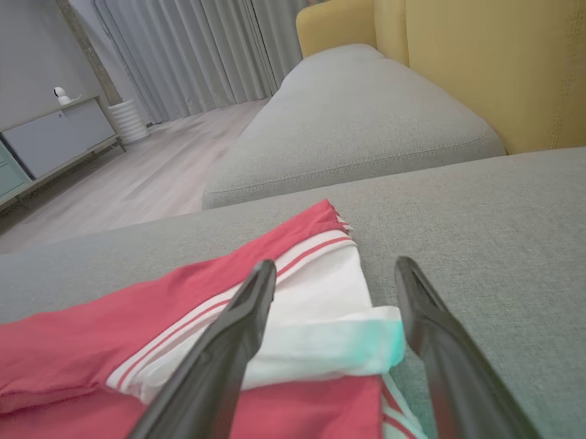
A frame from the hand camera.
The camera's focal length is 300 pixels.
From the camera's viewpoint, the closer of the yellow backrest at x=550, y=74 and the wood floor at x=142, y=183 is the yellow backrest.
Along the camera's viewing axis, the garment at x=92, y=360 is 169 millimeters out.
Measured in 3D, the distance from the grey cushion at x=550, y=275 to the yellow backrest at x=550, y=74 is 383 millimeters.
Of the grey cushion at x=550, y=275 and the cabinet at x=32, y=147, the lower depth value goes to the grey cushion.
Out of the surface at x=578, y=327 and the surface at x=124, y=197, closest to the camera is the surface at x=578, y=327.
